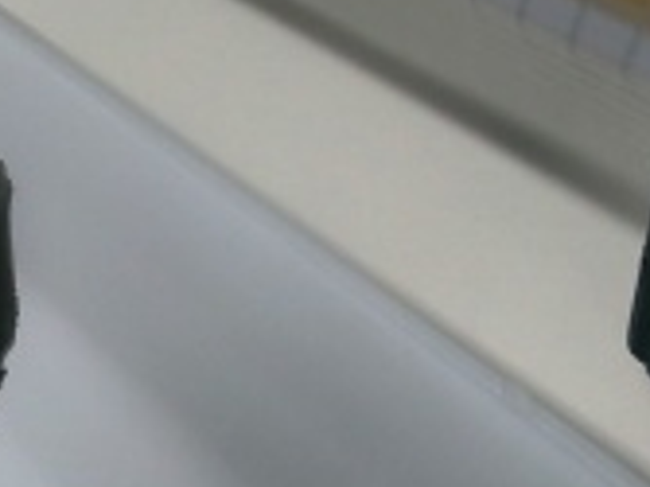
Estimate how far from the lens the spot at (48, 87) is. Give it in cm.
36.4 cm

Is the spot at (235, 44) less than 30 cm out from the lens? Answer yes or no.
no

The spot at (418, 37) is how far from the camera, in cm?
37.3 cm

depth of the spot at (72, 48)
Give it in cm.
36.0 cm

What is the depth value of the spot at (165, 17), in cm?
37.5 cm

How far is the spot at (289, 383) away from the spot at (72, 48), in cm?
18.1 cm

